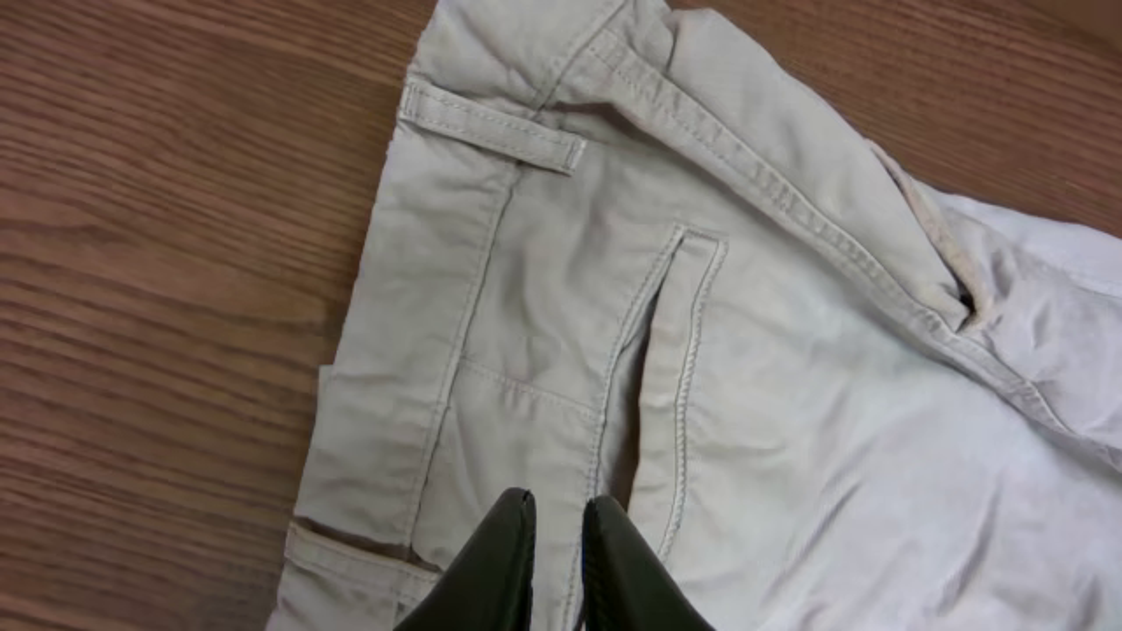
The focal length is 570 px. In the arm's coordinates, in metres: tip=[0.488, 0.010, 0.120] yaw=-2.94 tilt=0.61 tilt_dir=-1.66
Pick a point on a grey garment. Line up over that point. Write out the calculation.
Grey garment: at (688, 318)
Going straight down, the gripper lands at: (507, 460)
Error right in the picture ≈ 0.057 m
Error up in the picture ≈ 0.045 m
Picture right, in the arm's axes = (cos(yaw), sin(yaw)) = (cos(-2.94), sin(-2.94)) = (-0.980, -0.200)
Picture up, in the arm's axes = (-sin(yaw), cos(yaw)) = (0.200, -0.980)
Move = error right · picture right + error up · picture up = 0.057 · (-0.980, -0.200) + 0.045 · (0.200, -0.980) = (-0.047, -0.056) m
New position = tip + move = (0.488, 0.010) + (-0.047, -0.056) = (0.441, -0.046) m
Distance to move = √((-0.047)² + (-0.056)²) = 0.073 m
Lined up already (within 0.02 m)? 0.073 ≥ 0.02, so no
